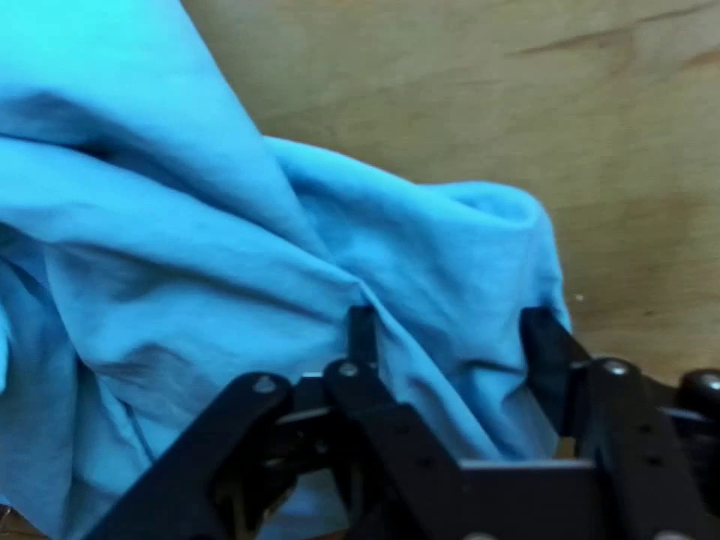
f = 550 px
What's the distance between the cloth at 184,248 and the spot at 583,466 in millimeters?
approximately 103 millimeters
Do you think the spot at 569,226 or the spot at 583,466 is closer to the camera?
the spot at 583,466
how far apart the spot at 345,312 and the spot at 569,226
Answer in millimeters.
approximately 66 millimeters
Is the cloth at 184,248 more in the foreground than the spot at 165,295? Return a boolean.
true
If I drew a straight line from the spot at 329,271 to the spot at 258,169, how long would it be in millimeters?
approximately 33 millimeters
